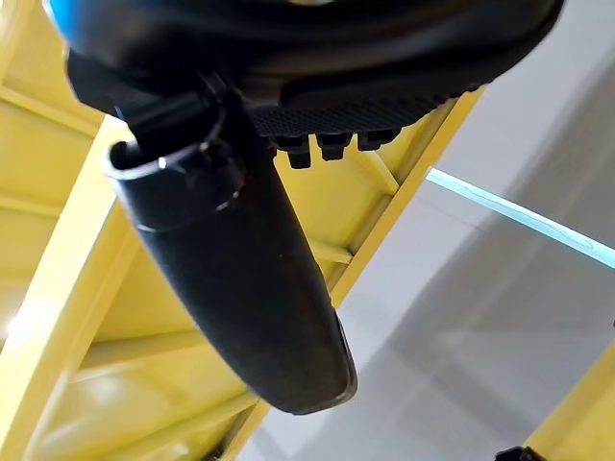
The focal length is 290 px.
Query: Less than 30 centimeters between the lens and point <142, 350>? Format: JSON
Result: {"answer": true}
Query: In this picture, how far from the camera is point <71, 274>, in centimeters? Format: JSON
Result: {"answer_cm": 14.3}
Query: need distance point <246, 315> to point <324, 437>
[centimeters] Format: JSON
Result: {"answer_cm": 87.3}
